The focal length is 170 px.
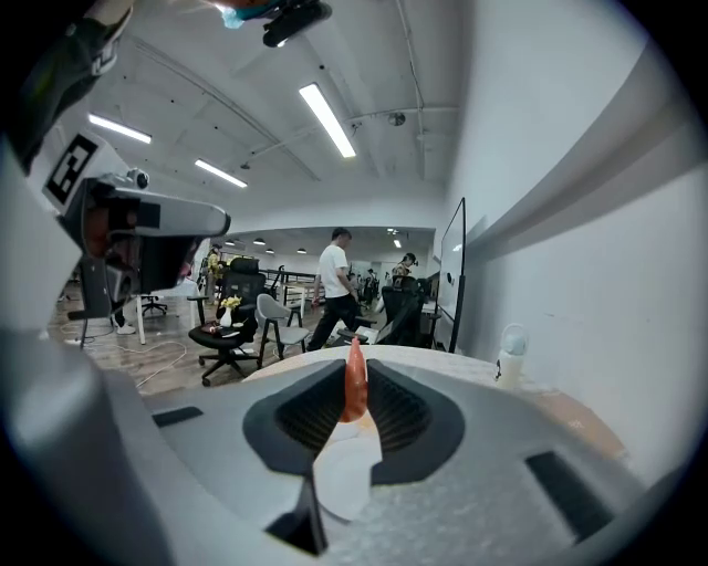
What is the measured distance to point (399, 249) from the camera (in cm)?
526.2

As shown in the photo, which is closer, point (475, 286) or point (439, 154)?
point (475, 286)

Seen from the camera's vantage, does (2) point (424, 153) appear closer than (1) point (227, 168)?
Yes

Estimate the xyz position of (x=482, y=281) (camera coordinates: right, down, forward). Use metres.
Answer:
(1.213, 0.028, 1.325)

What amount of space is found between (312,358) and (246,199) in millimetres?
6673

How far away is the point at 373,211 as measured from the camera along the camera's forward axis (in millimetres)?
3409

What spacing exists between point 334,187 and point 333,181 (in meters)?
0.173

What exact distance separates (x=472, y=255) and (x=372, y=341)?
147.1 cm

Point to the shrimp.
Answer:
(355, 380)

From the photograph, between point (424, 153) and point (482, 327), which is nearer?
point (482, 327)

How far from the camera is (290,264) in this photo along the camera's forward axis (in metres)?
6.133

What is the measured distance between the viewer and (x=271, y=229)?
456.0cm

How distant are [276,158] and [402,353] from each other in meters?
4.499

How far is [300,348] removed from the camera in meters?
2.267

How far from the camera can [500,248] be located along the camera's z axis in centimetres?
100.2

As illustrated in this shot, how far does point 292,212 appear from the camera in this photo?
13.973 feet

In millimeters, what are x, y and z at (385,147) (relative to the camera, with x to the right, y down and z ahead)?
(560, -2274, 2419)

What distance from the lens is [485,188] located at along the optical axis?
3.029 feet
